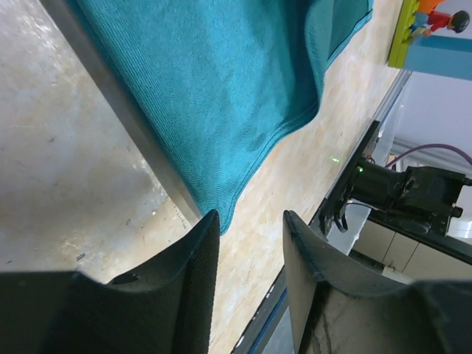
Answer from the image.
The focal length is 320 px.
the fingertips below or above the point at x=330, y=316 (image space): above
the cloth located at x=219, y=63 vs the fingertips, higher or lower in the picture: higher
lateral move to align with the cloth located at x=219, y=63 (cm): 1.4 to the left
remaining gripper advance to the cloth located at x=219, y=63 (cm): 4.9
